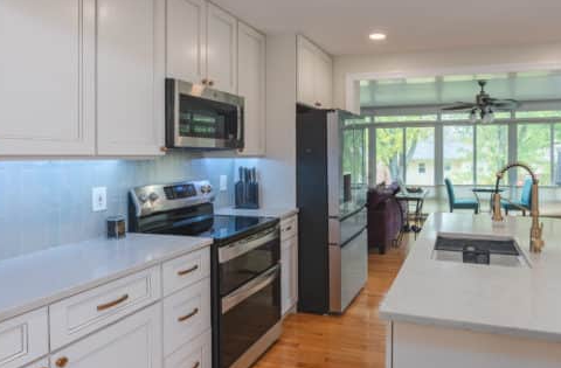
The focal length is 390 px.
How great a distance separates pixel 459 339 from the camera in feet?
3.82

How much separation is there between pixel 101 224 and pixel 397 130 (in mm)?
7123

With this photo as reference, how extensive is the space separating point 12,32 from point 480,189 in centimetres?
735

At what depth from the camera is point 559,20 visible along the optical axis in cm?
264

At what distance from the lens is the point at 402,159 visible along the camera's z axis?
8366mm

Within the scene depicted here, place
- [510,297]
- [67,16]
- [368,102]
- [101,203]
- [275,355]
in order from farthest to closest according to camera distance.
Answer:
1. [368,102]
2. [275,355]
3. [101,203]
4. [67,16]
5. [510,297]

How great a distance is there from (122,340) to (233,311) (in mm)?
718

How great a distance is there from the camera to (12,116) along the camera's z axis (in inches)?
64.5

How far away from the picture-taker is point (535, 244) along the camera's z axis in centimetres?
181

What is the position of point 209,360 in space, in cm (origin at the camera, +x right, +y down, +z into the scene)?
(-37, 97, 233)

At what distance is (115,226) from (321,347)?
159 centimetres

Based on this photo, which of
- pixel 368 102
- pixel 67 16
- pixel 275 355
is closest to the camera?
pixel 67 16

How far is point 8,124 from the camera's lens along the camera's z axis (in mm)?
1627

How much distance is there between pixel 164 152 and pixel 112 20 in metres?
0.72

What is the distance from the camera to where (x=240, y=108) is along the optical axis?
295 cm

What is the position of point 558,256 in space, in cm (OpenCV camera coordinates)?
(132, 35, 170)

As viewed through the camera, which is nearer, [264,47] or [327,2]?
[327,2]

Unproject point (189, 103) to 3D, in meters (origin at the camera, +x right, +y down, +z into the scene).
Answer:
(-0.53, -0.50, 2.48)

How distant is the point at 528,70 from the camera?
3.25 meters

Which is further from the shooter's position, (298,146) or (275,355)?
(298,146)

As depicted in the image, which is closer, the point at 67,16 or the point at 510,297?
the point at 510,297

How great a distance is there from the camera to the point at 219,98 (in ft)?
8.91

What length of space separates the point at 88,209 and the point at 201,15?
4.50 feet
